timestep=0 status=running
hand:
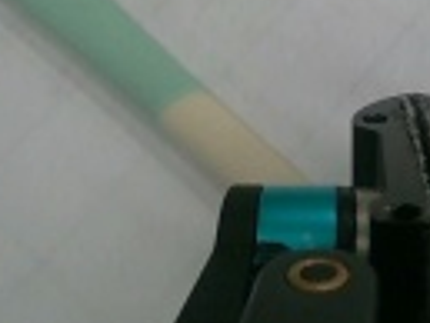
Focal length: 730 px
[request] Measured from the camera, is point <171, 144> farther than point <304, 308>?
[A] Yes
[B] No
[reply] A
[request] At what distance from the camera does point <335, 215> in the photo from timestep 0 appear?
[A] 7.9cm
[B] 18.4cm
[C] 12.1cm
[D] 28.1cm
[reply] A
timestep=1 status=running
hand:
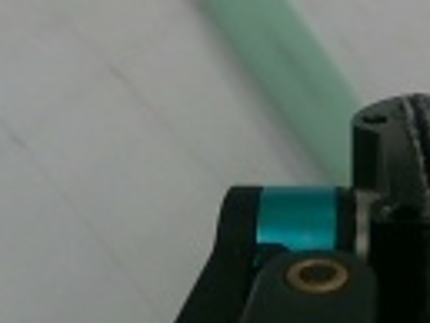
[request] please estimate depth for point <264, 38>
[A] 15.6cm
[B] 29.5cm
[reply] A
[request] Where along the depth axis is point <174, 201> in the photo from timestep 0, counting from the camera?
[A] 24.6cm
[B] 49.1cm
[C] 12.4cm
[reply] C
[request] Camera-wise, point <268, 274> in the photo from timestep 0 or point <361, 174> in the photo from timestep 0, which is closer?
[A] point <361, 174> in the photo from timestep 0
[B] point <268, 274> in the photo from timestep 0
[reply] B
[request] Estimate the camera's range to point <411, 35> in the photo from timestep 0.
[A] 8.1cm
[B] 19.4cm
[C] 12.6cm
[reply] C
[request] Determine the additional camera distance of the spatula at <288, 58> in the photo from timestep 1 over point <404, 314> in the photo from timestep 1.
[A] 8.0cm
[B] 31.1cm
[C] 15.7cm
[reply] A
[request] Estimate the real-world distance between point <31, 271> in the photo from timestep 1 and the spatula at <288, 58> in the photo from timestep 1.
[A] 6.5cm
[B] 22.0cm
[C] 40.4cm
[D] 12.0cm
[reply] A
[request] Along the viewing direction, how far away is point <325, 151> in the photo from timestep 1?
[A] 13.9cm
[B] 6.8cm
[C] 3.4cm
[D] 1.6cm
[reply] A
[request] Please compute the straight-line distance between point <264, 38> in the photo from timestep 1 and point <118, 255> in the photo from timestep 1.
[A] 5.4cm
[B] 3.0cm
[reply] A
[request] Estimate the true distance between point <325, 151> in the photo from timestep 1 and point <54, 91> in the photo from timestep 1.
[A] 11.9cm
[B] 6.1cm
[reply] B
